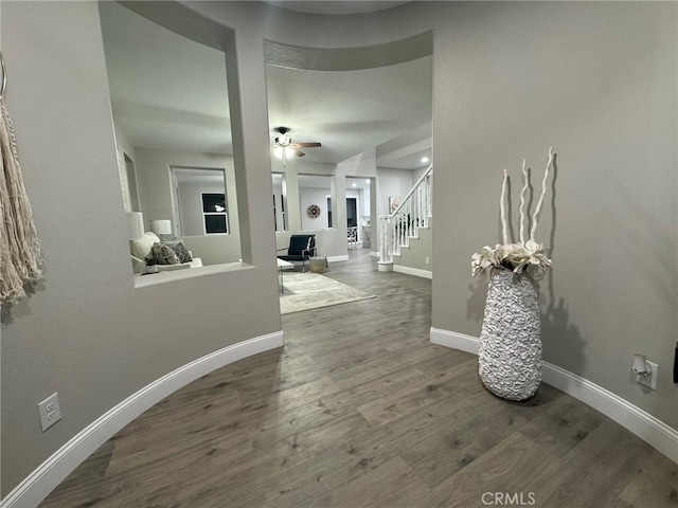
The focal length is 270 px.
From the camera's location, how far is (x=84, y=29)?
1.31 meters

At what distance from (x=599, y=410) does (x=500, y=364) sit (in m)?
0.54

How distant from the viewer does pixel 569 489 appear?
1.07 meters

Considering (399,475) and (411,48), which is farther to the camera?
(411,48)

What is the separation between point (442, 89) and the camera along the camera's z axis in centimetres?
205

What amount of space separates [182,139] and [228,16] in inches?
142

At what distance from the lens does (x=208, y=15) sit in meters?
1.78

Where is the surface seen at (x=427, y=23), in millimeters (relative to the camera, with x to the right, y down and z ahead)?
(651, -1695, 2020)

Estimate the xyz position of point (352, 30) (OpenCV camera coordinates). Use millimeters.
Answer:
(104, -1760, 2156)

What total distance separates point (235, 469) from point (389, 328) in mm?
1784

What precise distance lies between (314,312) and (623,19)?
3.12m

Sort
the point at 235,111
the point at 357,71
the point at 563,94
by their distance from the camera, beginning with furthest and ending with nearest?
the point at 357,71
the point at 235,111
the point at 563,94

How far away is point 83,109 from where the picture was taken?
1.31 metres

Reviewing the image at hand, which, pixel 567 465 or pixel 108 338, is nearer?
pixel 567 465

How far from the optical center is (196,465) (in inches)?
48.5

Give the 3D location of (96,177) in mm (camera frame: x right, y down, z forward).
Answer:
(-1190, -378, 1350)

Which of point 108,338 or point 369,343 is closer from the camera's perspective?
point 108,338

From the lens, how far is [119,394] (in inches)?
57.6

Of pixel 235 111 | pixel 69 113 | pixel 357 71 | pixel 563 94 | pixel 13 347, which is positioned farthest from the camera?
pixel 357 71

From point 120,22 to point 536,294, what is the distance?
11.1 feet

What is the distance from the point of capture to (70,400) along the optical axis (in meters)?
1.24

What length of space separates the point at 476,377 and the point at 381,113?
3552 millimetres

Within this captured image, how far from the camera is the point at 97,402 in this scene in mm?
1355
